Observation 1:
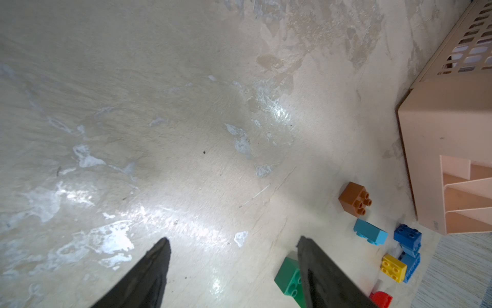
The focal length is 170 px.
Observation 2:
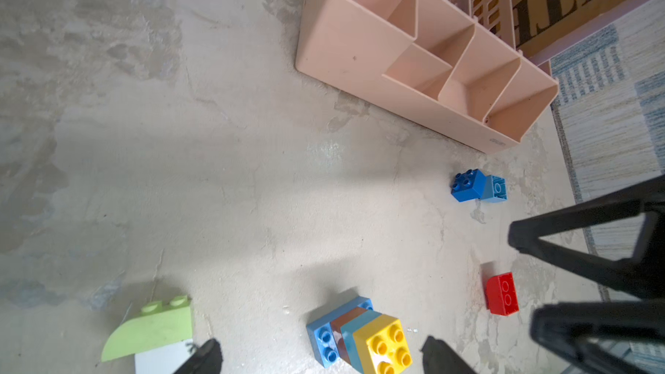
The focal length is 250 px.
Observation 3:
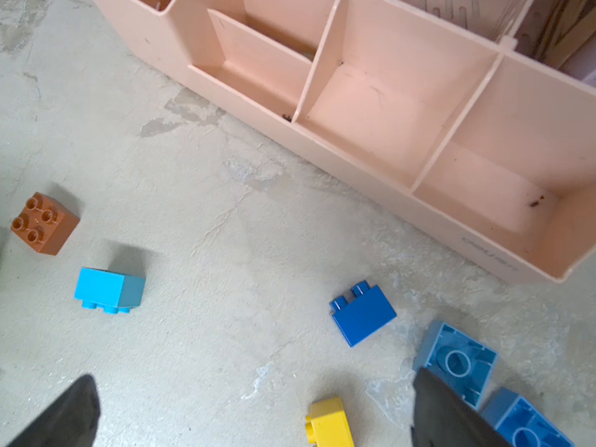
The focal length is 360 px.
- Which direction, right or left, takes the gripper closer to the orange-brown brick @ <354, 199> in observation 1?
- right
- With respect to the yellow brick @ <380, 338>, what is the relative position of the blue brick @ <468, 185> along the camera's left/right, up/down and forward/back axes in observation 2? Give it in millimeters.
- right 145 millimeters, up 114 millimeters, forward 147 millimeters
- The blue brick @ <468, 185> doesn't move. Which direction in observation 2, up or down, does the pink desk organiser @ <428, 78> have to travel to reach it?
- down
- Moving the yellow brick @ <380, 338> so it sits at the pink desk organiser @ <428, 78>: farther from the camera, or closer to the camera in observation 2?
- farther
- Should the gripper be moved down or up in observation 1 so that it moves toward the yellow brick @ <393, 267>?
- down
